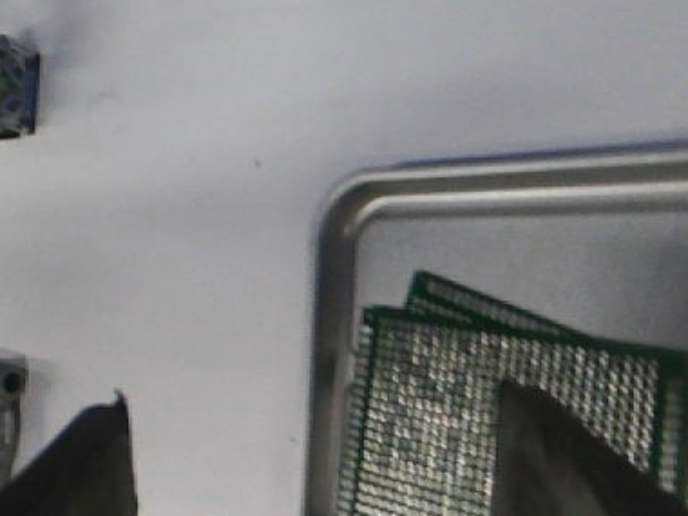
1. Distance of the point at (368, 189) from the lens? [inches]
Around 9.3 in.
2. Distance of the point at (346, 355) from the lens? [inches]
Around 9.3 in.
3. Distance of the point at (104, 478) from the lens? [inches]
Around 3.9 in.
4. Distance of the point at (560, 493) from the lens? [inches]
Around 3.6 in.
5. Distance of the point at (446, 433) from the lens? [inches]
Around 8.6 in.
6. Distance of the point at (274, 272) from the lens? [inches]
Around 10.2 in.
